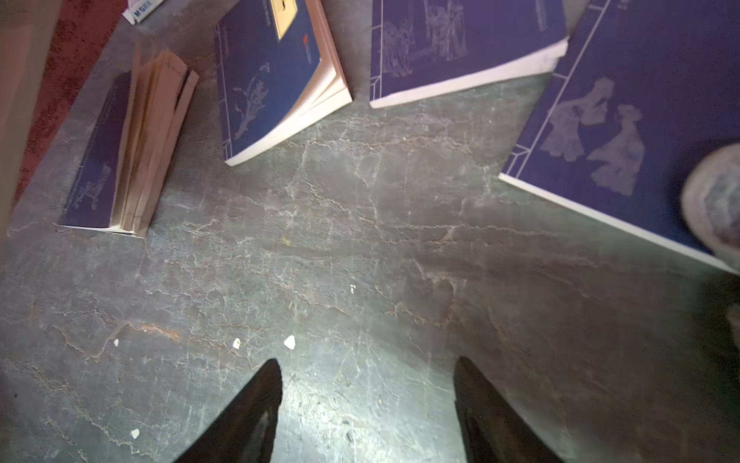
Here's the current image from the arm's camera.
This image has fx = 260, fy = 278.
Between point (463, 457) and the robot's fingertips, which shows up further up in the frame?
the robot's fingertips
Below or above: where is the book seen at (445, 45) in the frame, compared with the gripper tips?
above
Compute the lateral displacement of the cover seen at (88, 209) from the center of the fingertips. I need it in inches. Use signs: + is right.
-11.8
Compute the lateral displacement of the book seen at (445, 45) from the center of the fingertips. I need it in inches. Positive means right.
2.3
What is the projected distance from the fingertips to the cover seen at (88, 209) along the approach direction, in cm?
19.2
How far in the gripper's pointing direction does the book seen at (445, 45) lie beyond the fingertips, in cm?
16.7
